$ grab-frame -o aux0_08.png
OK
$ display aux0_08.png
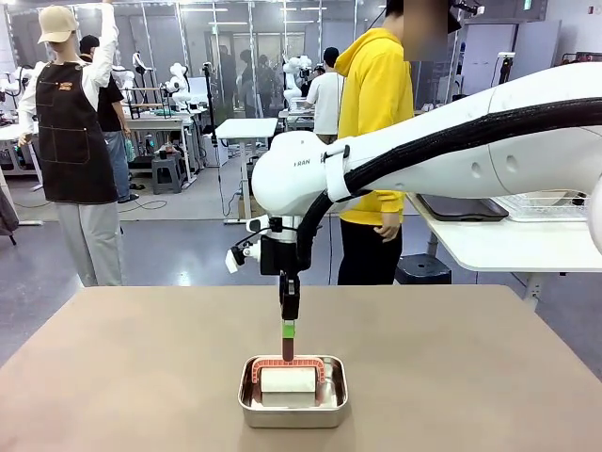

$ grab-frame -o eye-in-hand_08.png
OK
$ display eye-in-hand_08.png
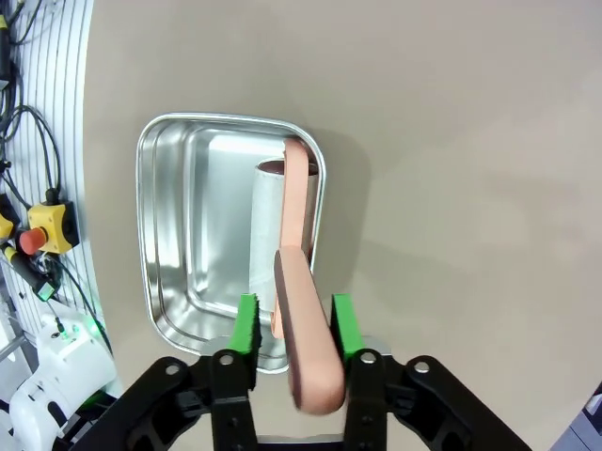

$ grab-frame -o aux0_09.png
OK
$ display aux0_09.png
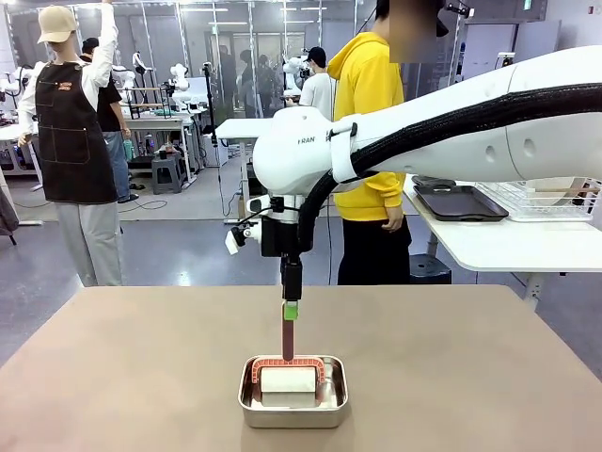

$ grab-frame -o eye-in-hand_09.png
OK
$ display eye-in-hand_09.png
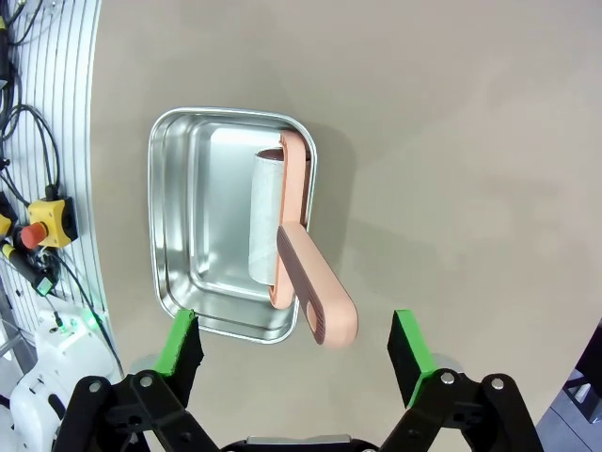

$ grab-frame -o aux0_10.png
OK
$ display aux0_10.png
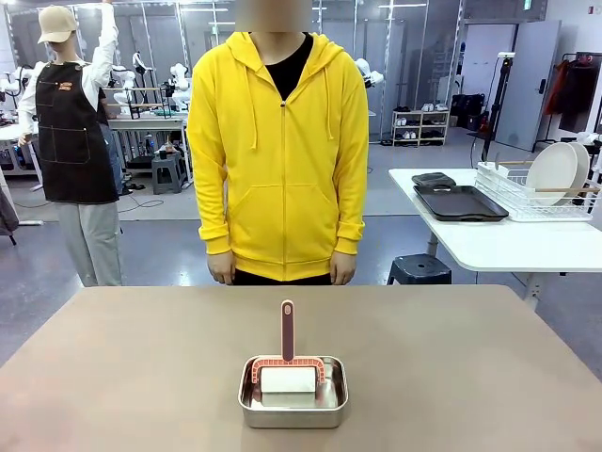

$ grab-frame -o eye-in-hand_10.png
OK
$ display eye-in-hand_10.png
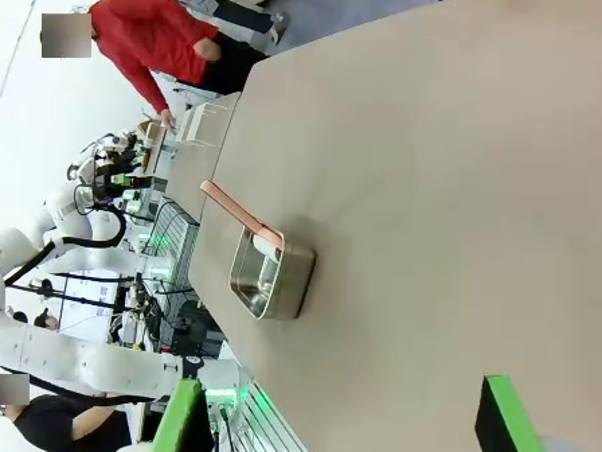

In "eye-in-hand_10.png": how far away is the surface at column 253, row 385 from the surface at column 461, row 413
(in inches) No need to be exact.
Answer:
31
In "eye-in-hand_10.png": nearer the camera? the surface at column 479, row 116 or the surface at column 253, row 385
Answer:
surface at column 479, row 116
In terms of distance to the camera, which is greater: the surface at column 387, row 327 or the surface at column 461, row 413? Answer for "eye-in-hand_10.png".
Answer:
surface at column 387, row 327
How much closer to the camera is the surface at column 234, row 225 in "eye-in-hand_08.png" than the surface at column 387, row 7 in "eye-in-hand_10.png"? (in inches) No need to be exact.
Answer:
92
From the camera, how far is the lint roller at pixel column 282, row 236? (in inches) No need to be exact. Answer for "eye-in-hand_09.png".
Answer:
9
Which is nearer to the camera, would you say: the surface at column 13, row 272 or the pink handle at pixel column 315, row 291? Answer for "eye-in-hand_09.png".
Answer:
pink handle at pixel column 315, row 291
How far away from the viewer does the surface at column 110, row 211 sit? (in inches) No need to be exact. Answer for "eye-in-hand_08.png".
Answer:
12
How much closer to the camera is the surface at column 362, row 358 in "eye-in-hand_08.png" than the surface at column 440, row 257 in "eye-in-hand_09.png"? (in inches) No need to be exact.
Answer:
7
